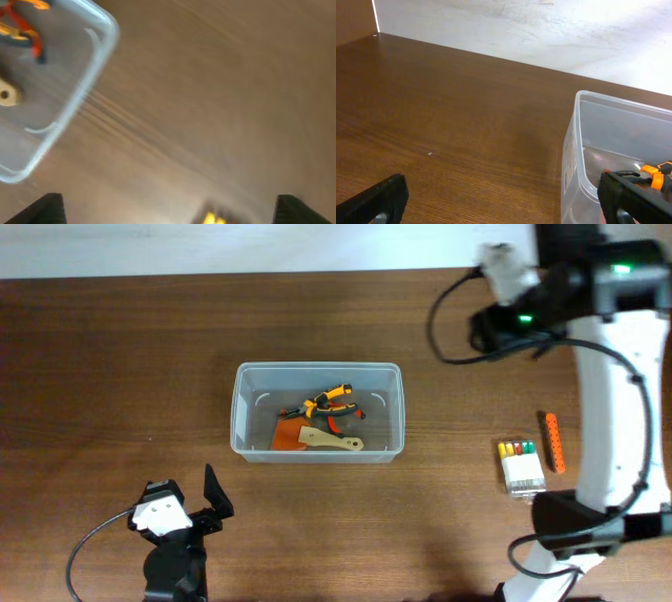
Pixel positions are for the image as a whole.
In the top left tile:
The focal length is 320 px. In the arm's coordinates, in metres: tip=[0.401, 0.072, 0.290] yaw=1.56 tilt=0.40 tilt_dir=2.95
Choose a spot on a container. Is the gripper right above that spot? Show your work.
Container: pixel (67, 109)
Where the gripper would land: (148, 112)
Offset right in the picture ~ -0.100 m
Offset up in the picture ~ 0.003 m
Picture right, in the arm's axes = (cos(yaw), sin(yaw)) = (cos(1.56), sin(1.56)) = (0.011, 1.000)
Picture up, in the arm's axes = (-sin(yaw), cos(yaw)) = (-1.000, 0.011)
Move = offset right * picture right + offset up * picture up = -0.100 * (0.011, 1.000) + 0.003 * (-1.000, 0.011) = (-0.004, -0.100) m
New position = tip + move = (0.401, 0.072) + (-0.004, -0.100) = (0.397, -0.028) m
Length of the move = sqrt((-0.004)**2 + (-0.100)**2) = 0.100 m
Lined up (within 0.02 m)? 0.100 >= 0.02, so no
